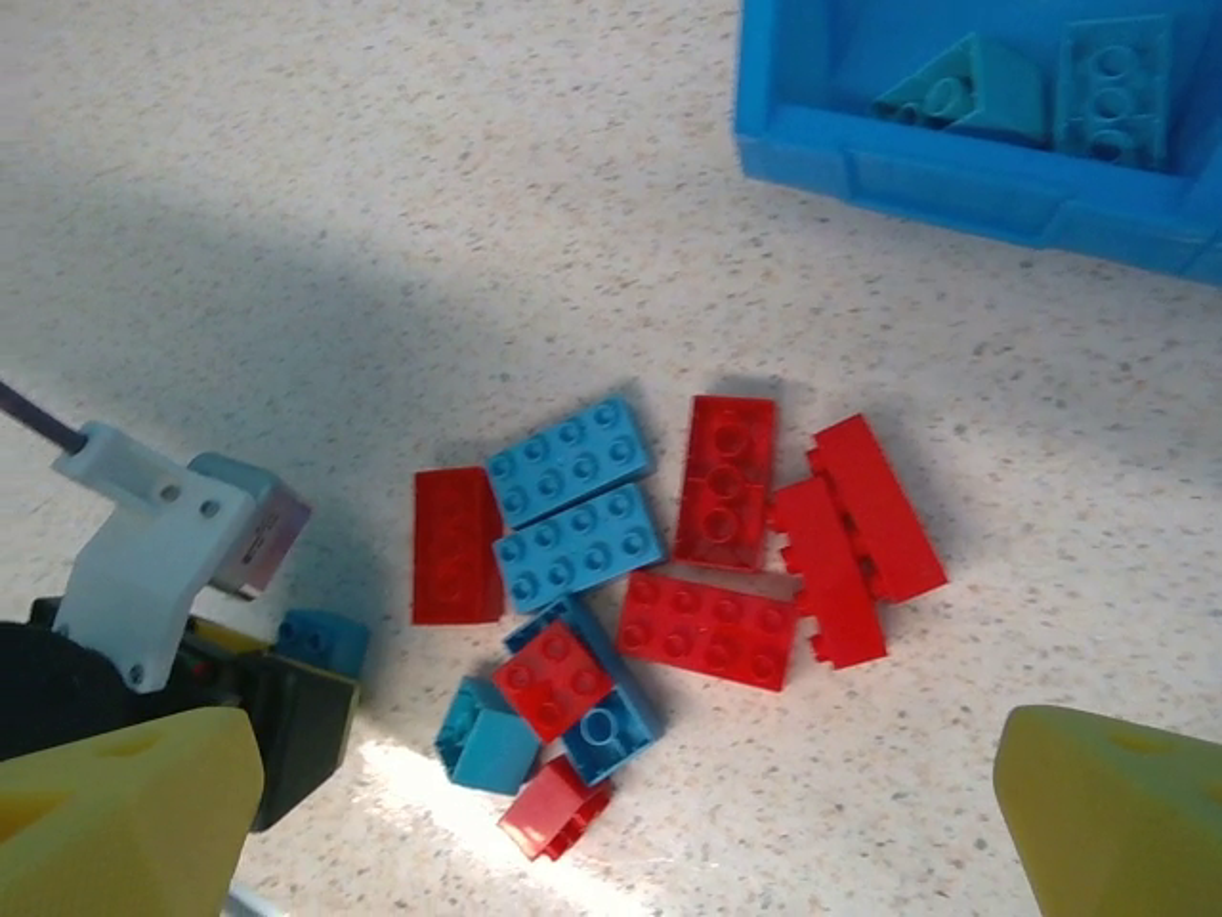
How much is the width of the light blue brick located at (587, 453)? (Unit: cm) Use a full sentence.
The physical width of the light blue brick located at (587, 453) comes out to 3 cm.

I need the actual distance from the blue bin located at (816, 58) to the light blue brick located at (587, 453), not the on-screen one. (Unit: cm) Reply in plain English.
Straight-line distance, the blue bin located at (816, 58) to the light blue brick located at (587, 453): 17 cm.

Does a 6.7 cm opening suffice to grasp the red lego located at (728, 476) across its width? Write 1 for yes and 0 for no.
1

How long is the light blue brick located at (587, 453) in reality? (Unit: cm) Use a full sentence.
Physically, the light blue brick located at (587, 453) is about 6 cm in length.

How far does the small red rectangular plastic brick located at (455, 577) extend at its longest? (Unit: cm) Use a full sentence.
The real-world length of the small red rectangular plastic brick located at (455, 577) comes to approximately 6 cm.

